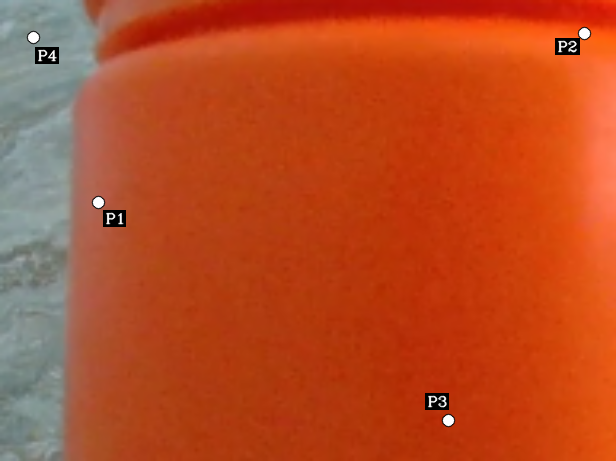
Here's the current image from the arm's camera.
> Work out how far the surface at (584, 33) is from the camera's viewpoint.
4.7 cm
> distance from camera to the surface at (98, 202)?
5.6 cm
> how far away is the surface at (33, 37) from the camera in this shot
50.3 cm
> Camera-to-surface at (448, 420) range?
4.5 cm
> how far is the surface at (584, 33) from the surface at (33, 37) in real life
49.6 cm
